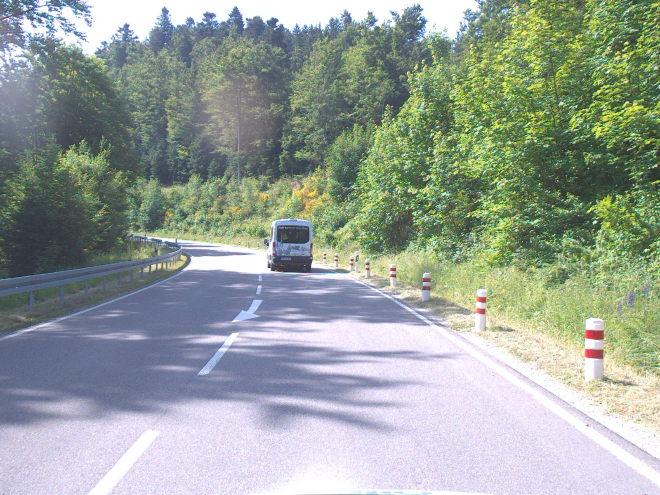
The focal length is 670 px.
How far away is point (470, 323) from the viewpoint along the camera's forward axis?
12.9 metres

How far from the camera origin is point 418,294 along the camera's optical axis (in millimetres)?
19053

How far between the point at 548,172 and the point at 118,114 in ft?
178

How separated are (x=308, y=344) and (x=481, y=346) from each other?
2637 millimetres

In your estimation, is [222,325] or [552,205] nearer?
[222,325]

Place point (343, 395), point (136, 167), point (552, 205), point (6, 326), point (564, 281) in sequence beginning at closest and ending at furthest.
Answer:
point (343, 395), point (6, 326), point (564, 281), point (552, 205), point (136, 167)

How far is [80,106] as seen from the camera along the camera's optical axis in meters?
63.5

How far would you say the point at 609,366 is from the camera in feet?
28.8

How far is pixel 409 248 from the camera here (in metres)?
33.1

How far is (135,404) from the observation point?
6439mm

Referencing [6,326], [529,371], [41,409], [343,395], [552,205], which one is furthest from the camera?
[552,205]

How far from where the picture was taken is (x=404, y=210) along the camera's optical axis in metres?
32.0

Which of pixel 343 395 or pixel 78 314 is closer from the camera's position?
pixel 343 395

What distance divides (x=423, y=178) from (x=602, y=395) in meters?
25.4

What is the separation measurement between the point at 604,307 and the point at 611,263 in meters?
2.02

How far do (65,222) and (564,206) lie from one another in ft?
84.8

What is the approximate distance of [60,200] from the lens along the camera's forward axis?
33.8 m

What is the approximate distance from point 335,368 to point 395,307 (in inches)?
311

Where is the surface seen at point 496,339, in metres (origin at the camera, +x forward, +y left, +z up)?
(10.84, -2.73, -1.44)

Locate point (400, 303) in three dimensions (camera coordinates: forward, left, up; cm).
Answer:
(1722, -182, -138)

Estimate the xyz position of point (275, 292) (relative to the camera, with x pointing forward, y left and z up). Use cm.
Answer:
(2016, 163, -130)

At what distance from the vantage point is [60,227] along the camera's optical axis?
34.1 meters

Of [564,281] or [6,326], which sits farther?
[564,281]
